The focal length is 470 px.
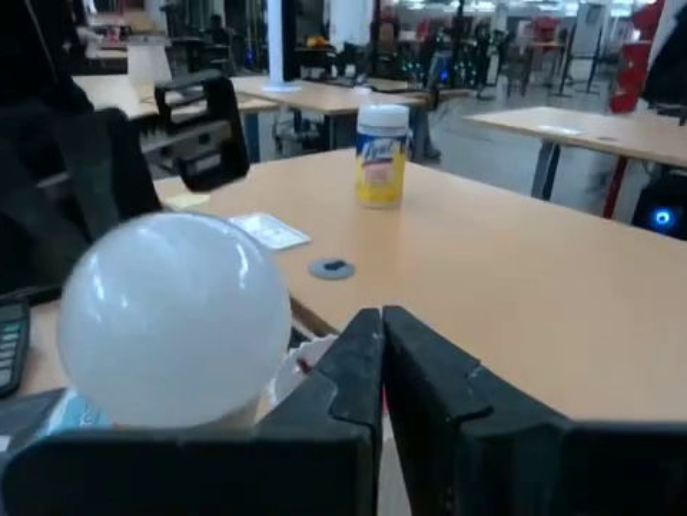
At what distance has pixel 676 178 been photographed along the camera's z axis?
85.13 inches

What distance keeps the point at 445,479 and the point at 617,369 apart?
579mm

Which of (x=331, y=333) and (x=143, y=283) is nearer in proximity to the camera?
(x=143, y=283)

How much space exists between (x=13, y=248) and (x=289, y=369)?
0.680 ft

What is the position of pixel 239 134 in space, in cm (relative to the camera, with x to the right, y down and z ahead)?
(-5.4, -6.4, 23.9)

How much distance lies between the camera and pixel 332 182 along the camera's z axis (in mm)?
1161

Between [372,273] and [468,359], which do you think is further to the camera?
[372,273]

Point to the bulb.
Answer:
[178, 323]

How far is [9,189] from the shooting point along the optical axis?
0.538 ft

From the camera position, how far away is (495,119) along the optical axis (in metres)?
2.208

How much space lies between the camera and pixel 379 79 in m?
3.434

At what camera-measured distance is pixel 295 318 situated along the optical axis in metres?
0.652

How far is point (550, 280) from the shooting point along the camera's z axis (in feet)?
2.415

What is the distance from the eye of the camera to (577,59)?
193.05 inches

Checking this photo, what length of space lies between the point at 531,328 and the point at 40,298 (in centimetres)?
66.1

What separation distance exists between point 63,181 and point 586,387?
0.536 meters

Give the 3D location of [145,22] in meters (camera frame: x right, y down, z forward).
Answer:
(-1.704, -2.024, 3.904)

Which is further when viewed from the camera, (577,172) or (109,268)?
(577,172)
